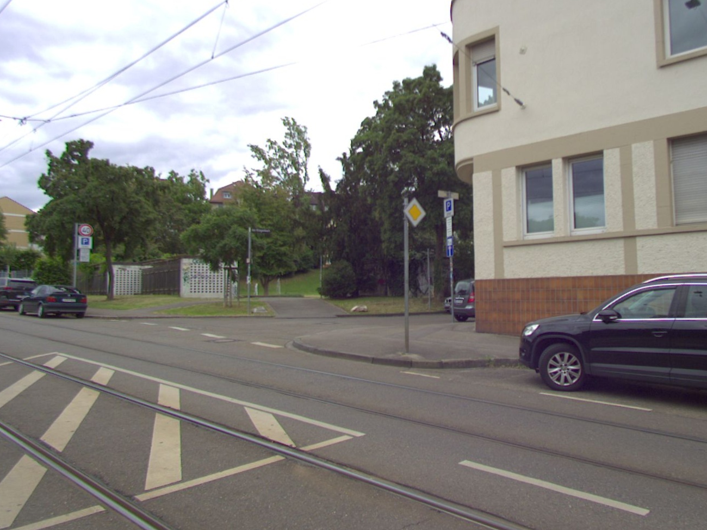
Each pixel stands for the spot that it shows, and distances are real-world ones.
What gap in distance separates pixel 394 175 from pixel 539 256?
1435 cm

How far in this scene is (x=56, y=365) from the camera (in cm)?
987

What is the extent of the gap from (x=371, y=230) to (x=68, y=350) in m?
22.7

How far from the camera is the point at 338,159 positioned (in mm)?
36211

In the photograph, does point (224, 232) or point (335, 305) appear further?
point (335, 305)

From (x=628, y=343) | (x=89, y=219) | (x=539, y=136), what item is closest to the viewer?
(x=628, y=343)

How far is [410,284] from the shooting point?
3295 centimetres

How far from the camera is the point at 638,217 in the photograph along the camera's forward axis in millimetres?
10377

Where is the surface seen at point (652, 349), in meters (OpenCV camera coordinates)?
(3.85, 1.06, 6.68)

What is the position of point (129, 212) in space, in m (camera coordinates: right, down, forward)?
(-12.95, -2.97, 32.95)

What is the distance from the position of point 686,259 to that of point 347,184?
2476cm

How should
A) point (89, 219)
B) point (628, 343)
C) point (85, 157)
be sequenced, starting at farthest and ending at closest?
point (89, 219)
point (85, 157)
point (628, 343)

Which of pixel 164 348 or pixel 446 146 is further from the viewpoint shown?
pixel 446 146

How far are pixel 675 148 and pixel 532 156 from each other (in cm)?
301

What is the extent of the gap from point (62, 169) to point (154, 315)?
13.4 m

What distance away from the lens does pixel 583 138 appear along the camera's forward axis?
11.3m

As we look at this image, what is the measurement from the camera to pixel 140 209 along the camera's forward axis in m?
31.6

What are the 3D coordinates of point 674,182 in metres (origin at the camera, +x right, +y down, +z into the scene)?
(6.30, -1.57, 10.07)

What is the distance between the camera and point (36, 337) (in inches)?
595

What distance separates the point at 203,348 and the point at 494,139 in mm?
8262

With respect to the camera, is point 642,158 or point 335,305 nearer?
point 642,158

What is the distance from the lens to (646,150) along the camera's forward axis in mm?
10311

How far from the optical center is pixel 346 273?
32.0 m
